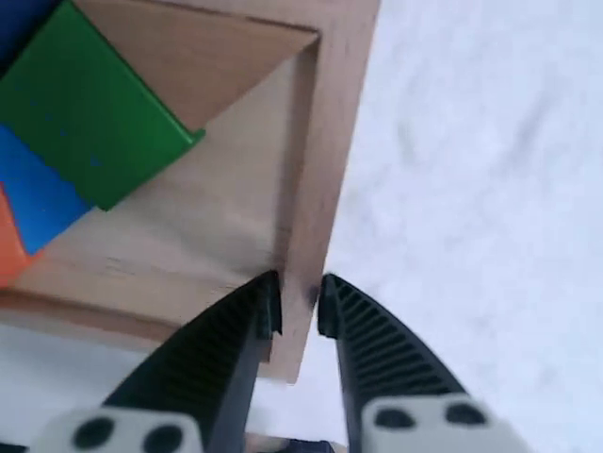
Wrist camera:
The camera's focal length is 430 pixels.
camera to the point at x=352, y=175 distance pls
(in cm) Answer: 12.6 centimetres.
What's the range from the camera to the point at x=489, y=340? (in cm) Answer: 16.1 centimetres.
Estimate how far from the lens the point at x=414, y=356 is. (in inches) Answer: 3.6 inches.
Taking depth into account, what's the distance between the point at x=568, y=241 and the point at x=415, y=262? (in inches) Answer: 1.8 inches.
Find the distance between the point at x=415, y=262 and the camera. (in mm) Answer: 141 millimetres.
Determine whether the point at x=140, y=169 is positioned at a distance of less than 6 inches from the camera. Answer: Yes.
